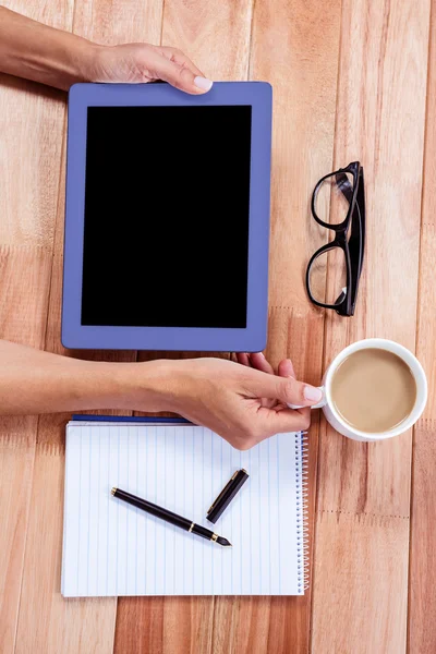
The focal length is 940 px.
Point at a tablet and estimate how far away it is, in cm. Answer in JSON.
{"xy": [167, 217], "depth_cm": 83.3}
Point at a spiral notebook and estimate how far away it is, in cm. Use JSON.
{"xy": [188, 493], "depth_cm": 87.6}
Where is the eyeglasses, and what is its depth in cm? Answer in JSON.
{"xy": [346, 242], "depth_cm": 87.7}
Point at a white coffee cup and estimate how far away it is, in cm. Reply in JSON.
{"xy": [338, 418], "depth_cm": 81.6}
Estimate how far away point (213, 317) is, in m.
0.82
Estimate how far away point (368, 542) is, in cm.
87.6
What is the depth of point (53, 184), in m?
0.90
